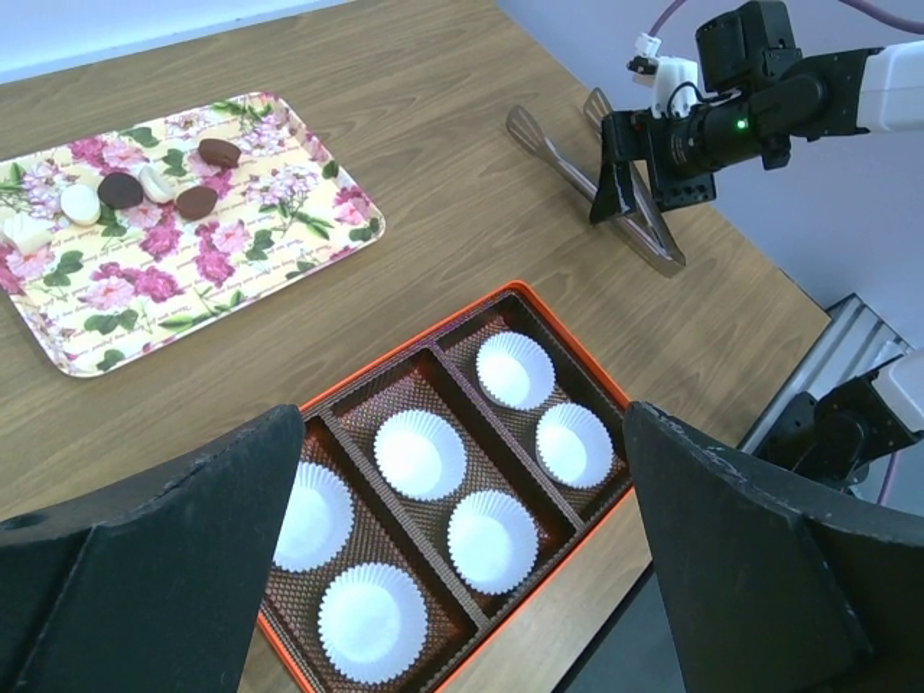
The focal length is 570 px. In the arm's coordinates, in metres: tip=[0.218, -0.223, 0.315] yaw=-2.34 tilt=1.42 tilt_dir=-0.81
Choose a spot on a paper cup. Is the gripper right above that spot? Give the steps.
Paper cup: at (373, 609)
Spot straight below the gripper: (352, 576)
Offset right in the picture ≈ 0.017 m
Offset up in the picture ≈ -0.020 m
Picture right, in the arm's axes = (cos(yaw), sin(yaw)) = (cos(-2.34), sin(-2.34)) = (-0.696, -0.718)
Picture up, in the arm's axes = (-sin(yaw), cos(yaw)) = (0.718, -0.696)
Move = offset right × picture right + offset up × picture up = 0.017 × (-0.696, -0.718) + (-0.020) × (0.718, -0.696) = (-0.026, 0.002) m
New position = tip + move = (0.218, -0.223) + (-0.026, 0.002) = (0.192, -0.221) m
Length of the move = √((-0.026)² + 0.002²) = 0.026 m
Lined up (within 0.02 m)? 0.026 ≥ 0.02, so no
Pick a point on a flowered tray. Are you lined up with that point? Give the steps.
Flowered tray: at (120, 288)
Spot straight below the gripper: (352, 576)
Offset right in the picture ≈ -0.202 m
Offset up in the picture ≈ 0.210 m
Picture right, in the arm's axes = (cos(yaw), sin(yaw)) = (cos(-2.34), sin(-2.34)) = (-0.696, -0.718)
Picture up, in the arm's axes = (-sin(yaw), cos(yaw)) = (0.718, -0.696)
Move = offset right × picture right + offset up × picture up = -0.202 × (-0.696, -0.718) + 0.210 × (0.718, -0.696) = (0.291, -0.001) m
New position = tip + move = (0.218, -0.223) + (0.291, -0.001) = (0.509, -0.224) m
Length of the move = √(0.291² + (-0.001)²) = 0.291 m
Lined up (within 0.02 m)? 0.291 ≥ 0.02, so no
